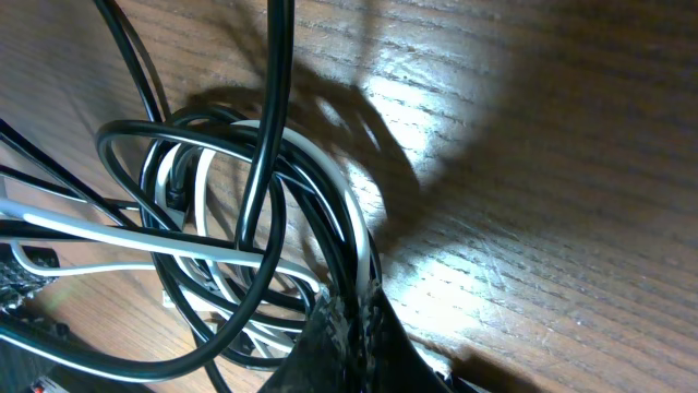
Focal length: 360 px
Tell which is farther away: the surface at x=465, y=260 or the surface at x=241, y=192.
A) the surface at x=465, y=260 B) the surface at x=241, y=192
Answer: B
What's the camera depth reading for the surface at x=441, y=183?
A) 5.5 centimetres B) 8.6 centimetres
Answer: B
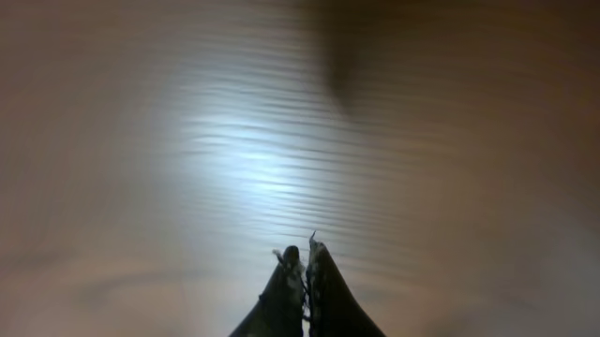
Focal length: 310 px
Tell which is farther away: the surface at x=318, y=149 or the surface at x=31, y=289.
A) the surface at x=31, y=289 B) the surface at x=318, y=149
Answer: A
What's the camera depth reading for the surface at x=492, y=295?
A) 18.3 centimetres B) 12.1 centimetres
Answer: A
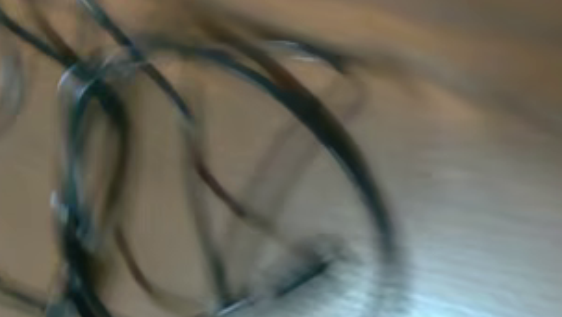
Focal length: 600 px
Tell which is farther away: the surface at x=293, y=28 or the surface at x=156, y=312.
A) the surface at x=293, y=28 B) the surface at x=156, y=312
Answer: B
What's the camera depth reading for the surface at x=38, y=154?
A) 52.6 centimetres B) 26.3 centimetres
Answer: B
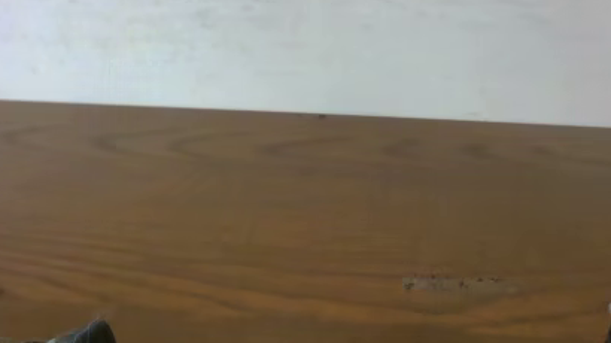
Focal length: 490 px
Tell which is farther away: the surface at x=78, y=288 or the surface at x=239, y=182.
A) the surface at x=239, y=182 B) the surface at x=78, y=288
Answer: A
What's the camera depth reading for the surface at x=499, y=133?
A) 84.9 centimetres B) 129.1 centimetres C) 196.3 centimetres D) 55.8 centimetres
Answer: D
